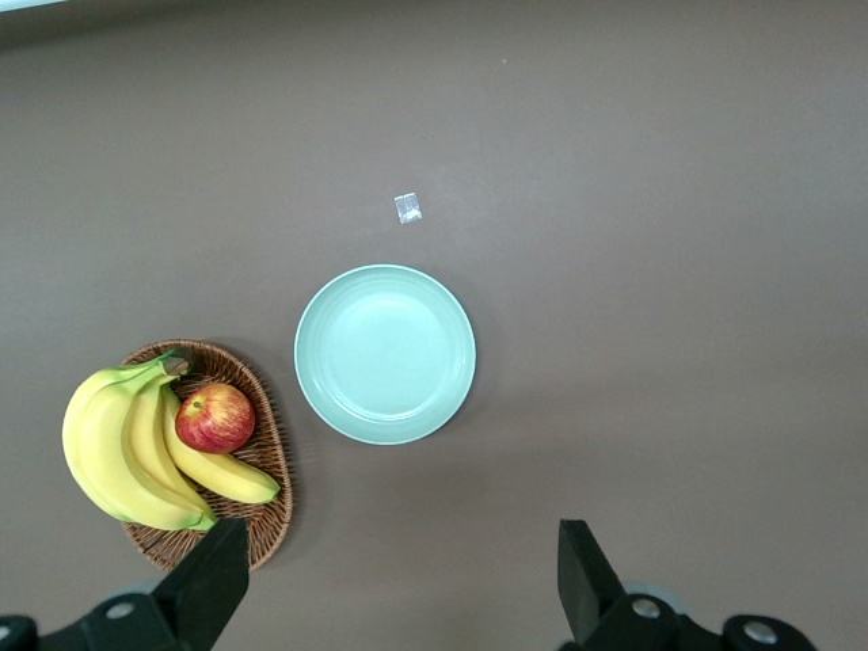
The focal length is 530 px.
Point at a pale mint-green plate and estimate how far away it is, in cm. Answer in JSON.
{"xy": [385, 356], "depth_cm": 59.1}
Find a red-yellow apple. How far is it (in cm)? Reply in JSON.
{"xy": [213, 417], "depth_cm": 54.3}
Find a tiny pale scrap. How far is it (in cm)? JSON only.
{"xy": [407, 209], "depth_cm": 58.1}
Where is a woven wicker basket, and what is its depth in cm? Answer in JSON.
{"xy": [277, 475], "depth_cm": 59.4}
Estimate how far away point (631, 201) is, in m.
0.566
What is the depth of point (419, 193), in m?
0.579
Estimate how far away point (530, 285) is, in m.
0.580
